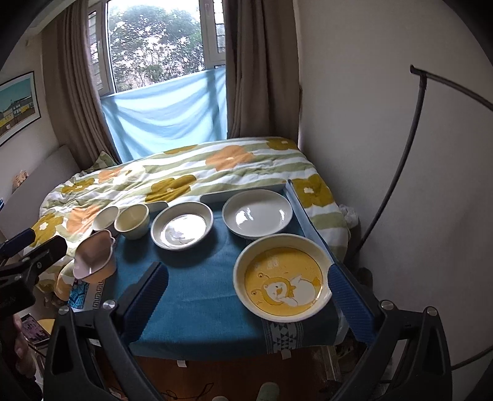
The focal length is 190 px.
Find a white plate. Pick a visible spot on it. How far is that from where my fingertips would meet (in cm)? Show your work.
Where the fingertips would meet: pixel (248, 262), depth: about 12.9 cm
White plate: pixel (257, 213), depth: about 51.0 cm
Ahead = object depth - fingertip depth = 51.0 - 12.9 = 38.1 cm
Right of the fingertips: about 2.7 cm
Down from the fingertips: about -2.8 cm
Total distance = sqrt(ahead^2 + right^2 + down^2) = sqrt(38.1^2 + 2.7^2 + (-2.8)^2) = 38.3 cm
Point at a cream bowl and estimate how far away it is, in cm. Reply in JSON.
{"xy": [132, 221], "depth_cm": 48.8}
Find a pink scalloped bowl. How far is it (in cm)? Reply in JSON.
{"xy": [94, 261], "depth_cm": 40.6}
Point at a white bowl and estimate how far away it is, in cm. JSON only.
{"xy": [105, 217], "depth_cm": 49.4}
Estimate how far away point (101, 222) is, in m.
0.480
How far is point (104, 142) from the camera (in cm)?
127.7
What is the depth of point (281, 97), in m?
1.218
